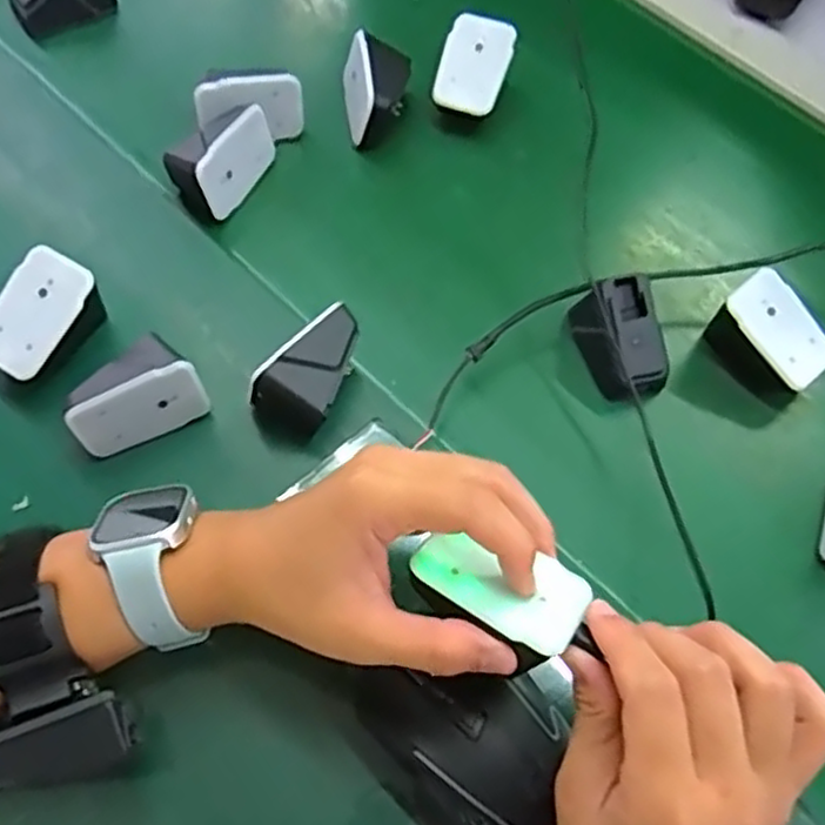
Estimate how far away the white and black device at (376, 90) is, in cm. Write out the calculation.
Edge pixels: (382, 41), (357, 151)
Real size ≈ 7.6 cm
Size in the image = √((382 − 357)² + (151 − 41)²) = 113 px
Focal length ≈ 810 px
Depth = focal length × real size / size in the image = 810 × 7.6 / 113 = 54.5 cm
